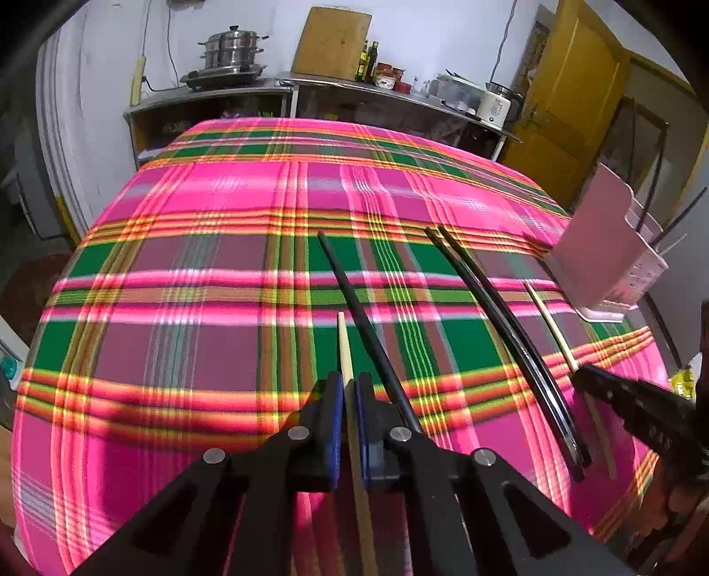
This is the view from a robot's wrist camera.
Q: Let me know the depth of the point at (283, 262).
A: 16.8 cm
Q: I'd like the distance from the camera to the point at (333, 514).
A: 9.1 cm
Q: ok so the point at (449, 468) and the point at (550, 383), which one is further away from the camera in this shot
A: the point at (550, 383)
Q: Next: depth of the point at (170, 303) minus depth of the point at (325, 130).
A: -23.4 cm
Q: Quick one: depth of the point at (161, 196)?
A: 19.1 cm
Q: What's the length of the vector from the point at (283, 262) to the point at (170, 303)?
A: 7.5 cm
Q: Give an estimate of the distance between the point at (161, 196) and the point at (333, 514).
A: 27.4 cm
